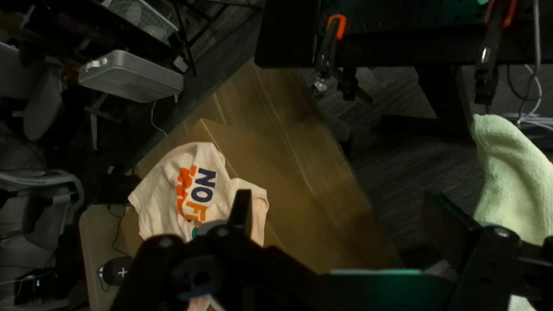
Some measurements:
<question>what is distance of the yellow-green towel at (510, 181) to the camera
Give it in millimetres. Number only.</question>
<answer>273</answer>
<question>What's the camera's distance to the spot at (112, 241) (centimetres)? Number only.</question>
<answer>127.8</answer>
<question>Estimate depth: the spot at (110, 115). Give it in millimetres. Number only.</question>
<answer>2890</answer>
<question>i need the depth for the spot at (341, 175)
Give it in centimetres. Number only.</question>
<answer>76.3</answer>
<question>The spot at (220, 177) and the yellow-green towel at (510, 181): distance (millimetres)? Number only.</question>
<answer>409</answer>
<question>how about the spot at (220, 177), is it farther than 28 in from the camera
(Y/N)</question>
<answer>N</answer>
